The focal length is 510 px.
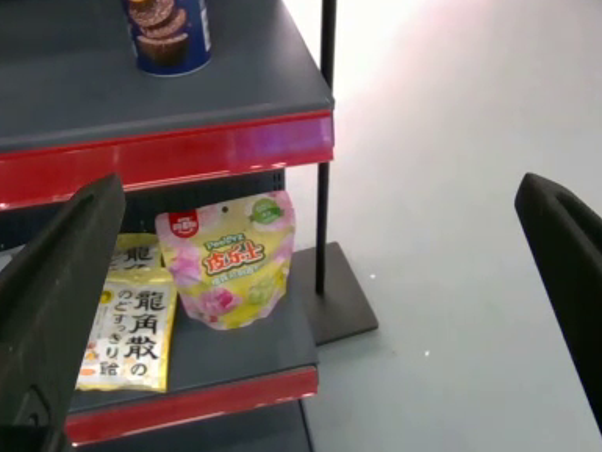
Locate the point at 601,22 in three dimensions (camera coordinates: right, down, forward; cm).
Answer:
(147.6, -100.3, 254.2)

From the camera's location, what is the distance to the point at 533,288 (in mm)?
1509

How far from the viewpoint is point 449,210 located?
1.71 metres

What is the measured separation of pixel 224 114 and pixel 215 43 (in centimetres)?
12.3

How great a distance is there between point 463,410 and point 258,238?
871 mm

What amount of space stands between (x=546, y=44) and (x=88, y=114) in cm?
250.5

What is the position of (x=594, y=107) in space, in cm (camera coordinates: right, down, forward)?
(118.8, -48.2, 210.2)

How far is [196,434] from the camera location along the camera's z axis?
40.34 inches

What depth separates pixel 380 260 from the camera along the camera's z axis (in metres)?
1.57

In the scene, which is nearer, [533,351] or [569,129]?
[533,351]

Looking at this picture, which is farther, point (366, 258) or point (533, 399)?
point (366, 258)

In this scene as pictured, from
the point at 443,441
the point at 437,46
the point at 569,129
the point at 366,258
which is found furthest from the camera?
the point at 437,46

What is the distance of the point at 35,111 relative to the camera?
392mm

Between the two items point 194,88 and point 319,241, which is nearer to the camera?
point 194,88

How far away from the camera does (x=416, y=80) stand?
2.18 m

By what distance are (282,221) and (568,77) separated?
6.726ft

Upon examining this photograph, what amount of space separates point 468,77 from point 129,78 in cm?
204.2

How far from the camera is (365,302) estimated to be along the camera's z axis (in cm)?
141.8

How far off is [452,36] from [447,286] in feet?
4.67

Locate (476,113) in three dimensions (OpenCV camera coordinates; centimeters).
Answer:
(69.4, -44.8, 204.9)

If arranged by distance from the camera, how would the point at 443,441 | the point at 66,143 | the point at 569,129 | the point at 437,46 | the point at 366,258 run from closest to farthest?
the point at 66,143, the point at 443,441, the point at 366,258, the point at 569,129, the point at 437,46

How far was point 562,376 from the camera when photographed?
1.35 m

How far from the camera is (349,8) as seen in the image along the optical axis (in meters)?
2.57
